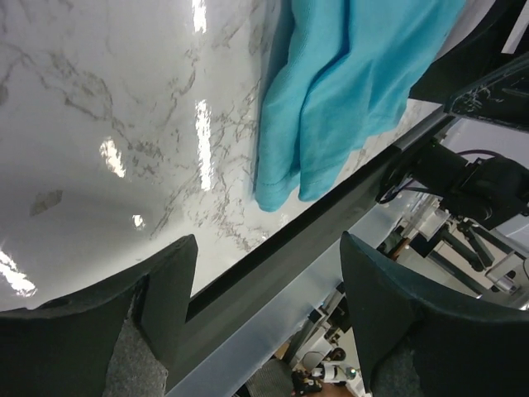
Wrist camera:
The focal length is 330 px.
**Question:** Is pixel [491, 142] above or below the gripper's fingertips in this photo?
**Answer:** above

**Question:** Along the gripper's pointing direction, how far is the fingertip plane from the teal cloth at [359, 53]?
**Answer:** 0.079 metres

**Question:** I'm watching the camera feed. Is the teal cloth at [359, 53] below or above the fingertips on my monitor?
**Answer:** above

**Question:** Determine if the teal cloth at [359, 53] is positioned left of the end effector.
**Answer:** nope

